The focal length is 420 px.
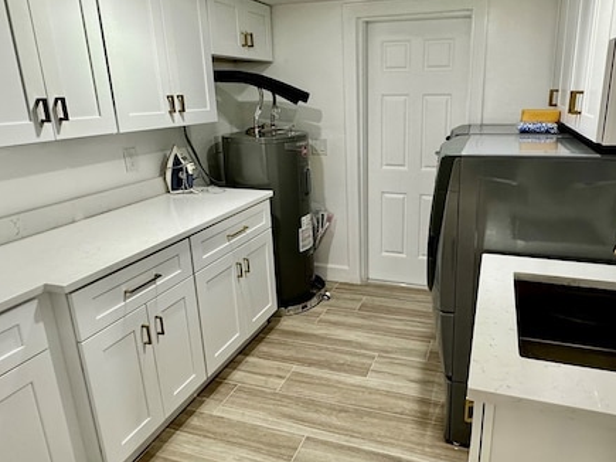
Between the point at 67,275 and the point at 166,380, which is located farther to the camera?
the point at 166,380

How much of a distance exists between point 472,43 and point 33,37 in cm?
236

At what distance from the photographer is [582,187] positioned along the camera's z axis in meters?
1.39

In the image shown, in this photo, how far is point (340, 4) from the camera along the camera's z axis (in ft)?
9.52

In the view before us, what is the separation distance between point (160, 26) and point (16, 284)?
1423 mm

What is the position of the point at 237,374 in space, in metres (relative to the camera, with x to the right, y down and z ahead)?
(-0.38, 0.80, 2.49)

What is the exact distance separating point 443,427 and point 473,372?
118 centimetres

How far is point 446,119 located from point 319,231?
1.26 metres

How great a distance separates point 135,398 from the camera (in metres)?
1.85

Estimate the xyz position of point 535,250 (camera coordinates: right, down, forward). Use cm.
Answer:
(87, 7, 151)

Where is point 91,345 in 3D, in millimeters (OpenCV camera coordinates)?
(-757, 402, 1637)

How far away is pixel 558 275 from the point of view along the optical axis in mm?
1331

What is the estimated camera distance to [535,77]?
253 cm

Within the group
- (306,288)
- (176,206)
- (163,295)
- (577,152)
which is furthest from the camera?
(306,288)

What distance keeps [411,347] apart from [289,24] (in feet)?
7.98

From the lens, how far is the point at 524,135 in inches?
80.2

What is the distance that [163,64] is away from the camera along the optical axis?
2.27 metres

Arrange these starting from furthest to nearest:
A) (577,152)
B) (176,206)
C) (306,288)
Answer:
(306,288) → (176,206) → (577,152)

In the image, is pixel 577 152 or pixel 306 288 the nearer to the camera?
pixel 577 152

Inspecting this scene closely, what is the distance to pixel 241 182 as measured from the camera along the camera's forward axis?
9.43 feet

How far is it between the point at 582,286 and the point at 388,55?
2251mm

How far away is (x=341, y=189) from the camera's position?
10.8 ft

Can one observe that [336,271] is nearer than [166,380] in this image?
No
